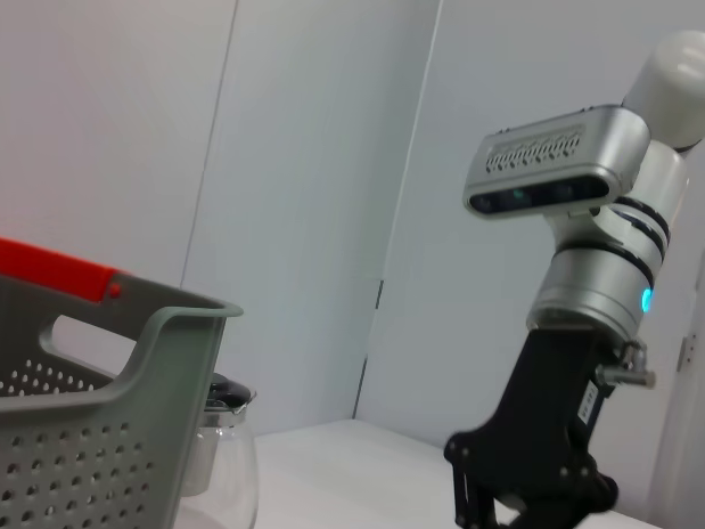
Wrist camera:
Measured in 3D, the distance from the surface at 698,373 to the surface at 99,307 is 712 mm.
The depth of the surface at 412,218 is 1019 mm.
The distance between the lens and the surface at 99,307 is 437 mm.
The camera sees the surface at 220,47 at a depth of 666 mm.
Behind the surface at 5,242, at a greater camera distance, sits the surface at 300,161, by 329 mm.
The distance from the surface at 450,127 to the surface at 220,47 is 439 mm.
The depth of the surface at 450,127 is 1013 mm.
